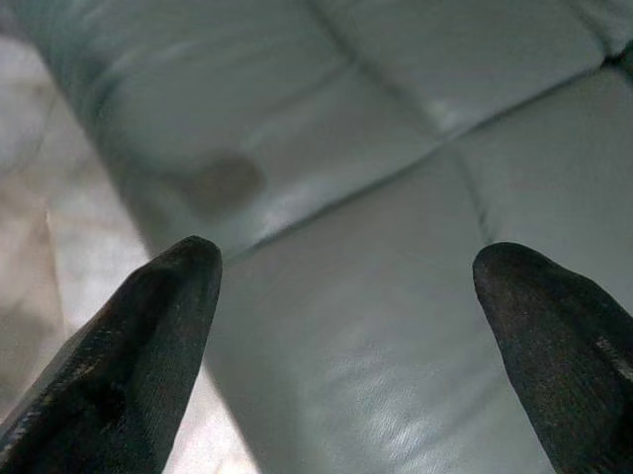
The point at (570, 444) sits seven centimetres from the camera.
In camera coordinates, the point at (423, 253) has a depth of thirty-three centimetres.
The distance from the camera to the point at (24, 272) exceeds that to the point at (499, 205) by twenty-eight centimetres.
